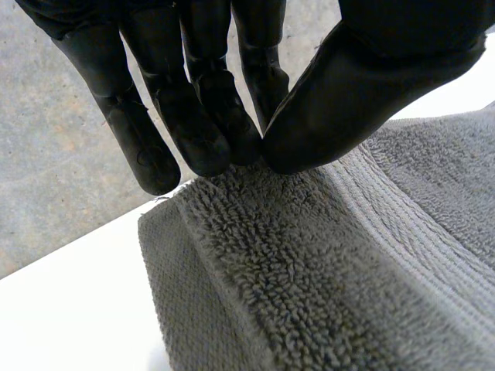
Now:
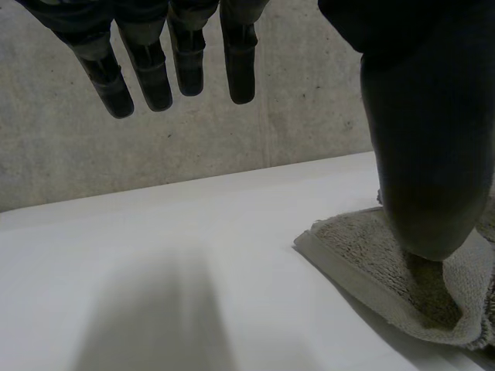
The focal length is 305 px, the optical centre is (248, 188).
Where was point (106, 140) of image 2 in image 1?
[69, 169]
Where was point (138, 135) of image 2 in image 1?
[105, 151]
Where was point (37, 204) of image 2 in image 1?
[12, 271]
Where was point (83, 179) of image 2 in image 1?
[58, 224]
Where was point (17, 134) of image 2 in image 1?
out of view
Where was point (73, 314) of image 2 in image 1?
out of view
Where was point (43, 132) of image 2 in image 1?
out of view
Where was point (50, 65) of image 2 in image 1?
out of view
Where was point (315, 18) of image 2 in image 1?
out of view
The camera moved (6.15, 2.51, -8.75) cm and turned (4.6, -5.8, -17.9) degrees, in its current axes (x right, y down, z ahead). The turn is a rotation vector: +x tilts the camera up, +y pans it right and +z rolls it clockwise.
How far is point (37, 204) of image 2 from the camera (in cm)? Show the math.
In image 1: (12, 271)
Lens distortion: small
With the camera's turn undone = (12, 271) rotated by (-4.6, 5.8, 17.9) degrees = (38, 222)
Disparity in y = 222 - 204 = 18 px
Pixels from centre = 222 - 188 = 34 px
Depth = (focal length * move down - pixels from centre * move ahead) / disparity = (305 * 2.51 - 34 * (-8.75)) / 18 = (765.55 - (-297.5)) / 18 = 1063.05 / 18 = 59.1 cm
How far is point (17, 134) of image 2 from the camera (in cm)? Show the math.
In image 1: out of view, so can't triangulate
Depth by eye: about 55.3 cm
